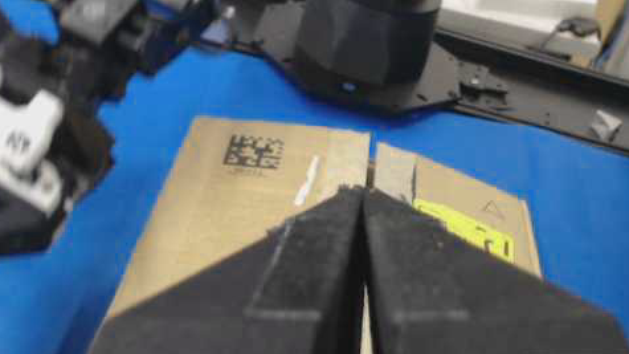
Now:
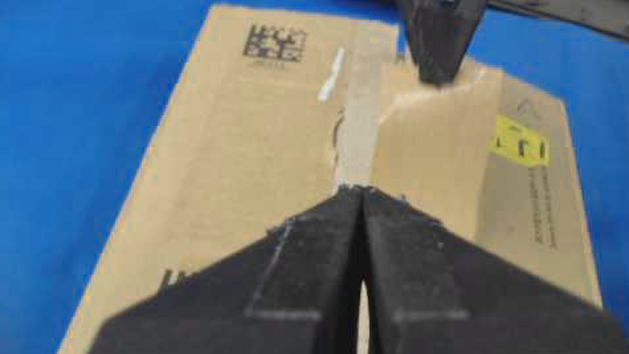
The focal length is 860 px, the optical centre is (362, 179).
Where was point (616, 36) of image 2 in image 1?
[579, 138]
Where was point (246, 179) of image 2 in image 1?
hidden
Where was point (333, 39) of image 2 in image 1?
[308, 146]
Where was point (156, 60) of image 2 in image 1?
[140, 168]
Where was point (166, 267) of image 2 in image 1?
out of view
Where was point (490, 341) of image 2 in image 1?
on the gripper
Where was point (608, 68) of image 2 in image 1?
[572, 169]
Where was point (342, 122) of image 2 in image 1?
hidden
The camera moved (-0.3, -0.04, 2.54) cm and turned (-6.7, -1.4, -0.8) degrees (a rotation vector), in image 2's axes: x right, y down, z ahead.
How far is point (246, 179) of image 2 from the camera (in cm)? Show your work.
Same point in image 1: hidden, so can't triangulate
Depth by eye ≈ 36.7 cm
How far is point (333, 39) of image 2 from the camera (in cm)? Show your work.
Same point in image 1: (308, 146)
Lens distortion: small
Without the rotation = (308, 146) rotated by (6.7, 1.4, 0.8) degrees = (330, 44)
Parallax in y = 44 - 39 = 5 px, too small to triangulate
Depth by eye ≈ 45.4 cm
